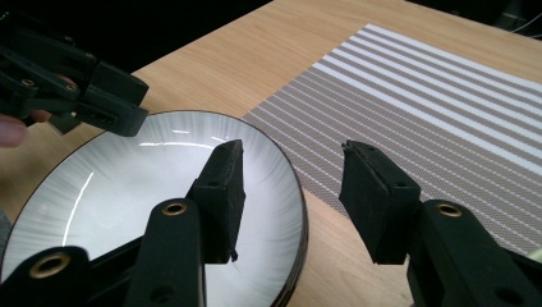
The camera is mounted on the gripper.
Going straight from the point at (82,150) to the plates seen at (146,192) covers 5.5 cm.
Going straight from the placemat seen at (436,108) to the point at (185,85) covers 28.7 cm.
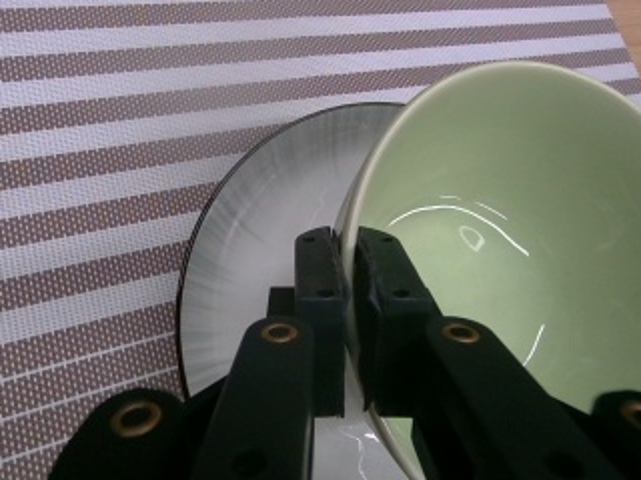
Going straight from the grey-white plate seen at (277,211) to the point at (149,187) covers 5.3 cm.
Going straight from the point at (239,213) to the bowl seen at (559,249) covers 12.4 cm.
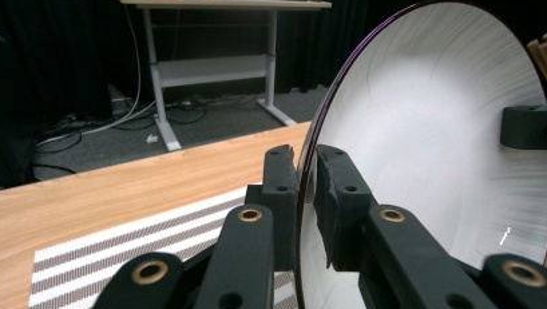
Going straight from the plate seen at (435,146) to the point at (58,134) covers 194.9 cm.
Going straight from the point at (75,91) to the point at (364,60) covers 198.6 cm.
